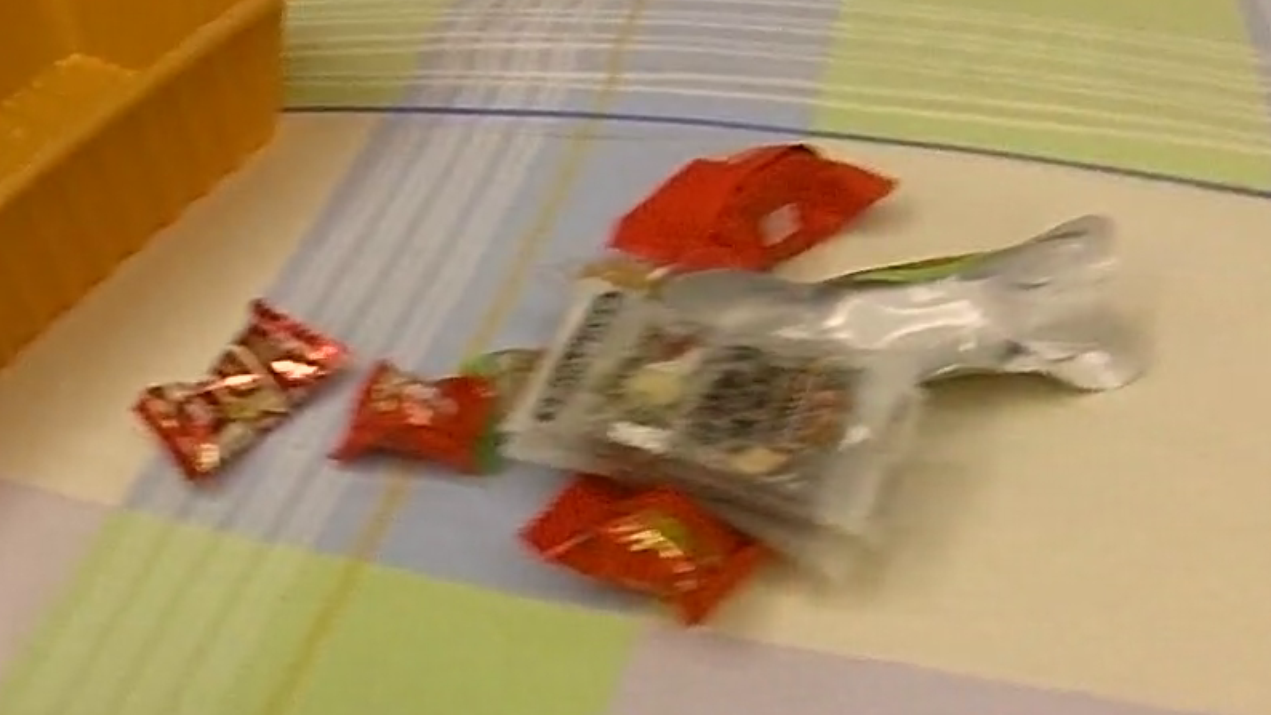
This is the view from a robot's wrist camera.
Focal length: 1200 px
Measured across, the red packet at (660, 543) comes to 2cm.
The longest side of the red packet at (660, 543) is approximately 4cm.
